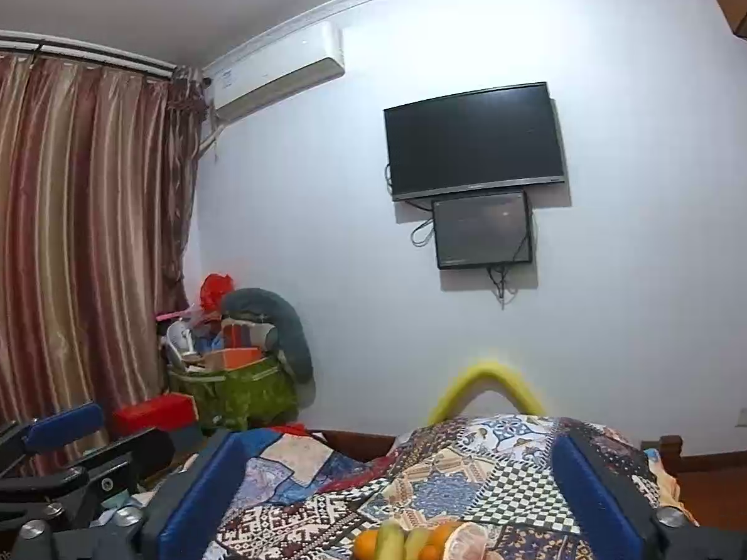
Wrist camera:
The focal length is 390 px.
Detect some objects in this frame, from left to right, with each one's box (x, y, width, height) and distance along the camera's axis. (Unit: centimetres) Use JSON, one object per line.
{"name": "green bag", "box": [168, 357, 129, 73], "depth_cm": 171.9}
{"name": "red plastic bag", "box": [200, 273, 35, 40], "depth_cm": 203.9}
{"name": "white air conditioner", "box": [213, 22, 132, 100], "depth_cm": 152.6}
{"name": "black television", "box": [384, 82, 180, 118], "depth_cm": 134.8}
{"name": "yellow curved tube", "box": [427, 360, 118, 65], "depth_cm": 155.6}
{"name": "small black monitor", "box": [432, 191, 101, 78], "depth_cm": 146.2}

